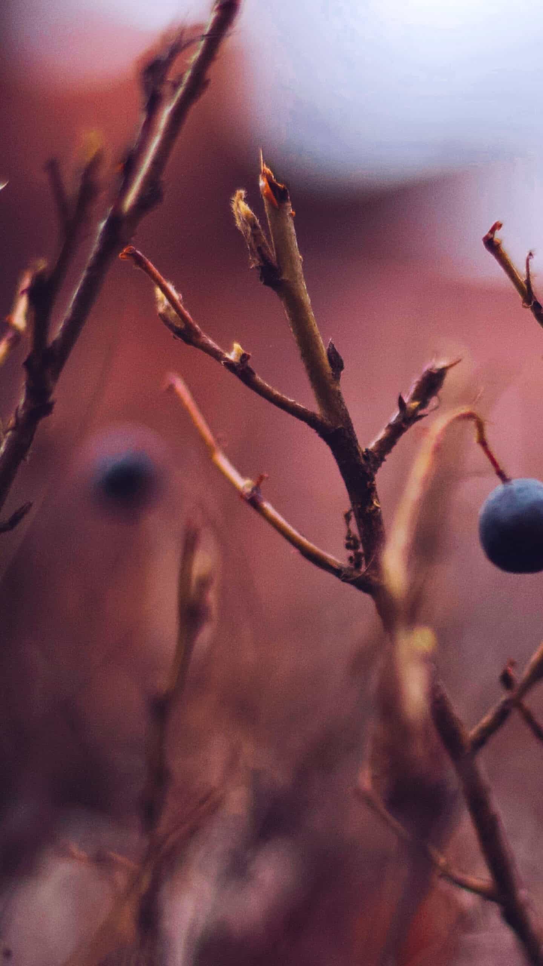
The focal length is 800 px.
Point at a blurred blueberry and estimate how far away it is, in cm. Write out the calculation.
Location: (125, 469)
Edges: (116, 517), (133, 424)
Span in the image = sqrt((133 - 116)^2 + (517 - 424)^2) = 95 px
True span ≈ 1.1 cm
Depth = focal length * true span / span in the image = 800 * 1.1 / 95 = 9.3 cm
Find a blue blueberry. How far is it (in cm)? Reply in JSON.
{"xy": [126, 479], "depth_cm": 8.9}
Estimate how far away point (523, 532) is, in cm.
4.5
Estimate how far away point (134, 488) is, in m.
0.089
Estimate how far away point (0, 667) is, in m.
0.077
